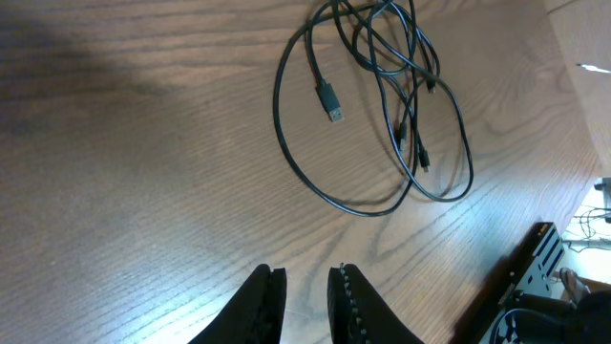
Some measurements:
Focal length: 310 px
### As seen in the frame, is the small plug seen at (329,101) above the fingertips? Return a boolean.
true

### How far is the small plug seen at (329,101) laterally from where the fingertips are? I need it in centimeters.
right 2.3 centimeters

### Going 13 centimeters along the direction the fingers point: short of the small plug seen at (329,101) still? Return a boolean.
true

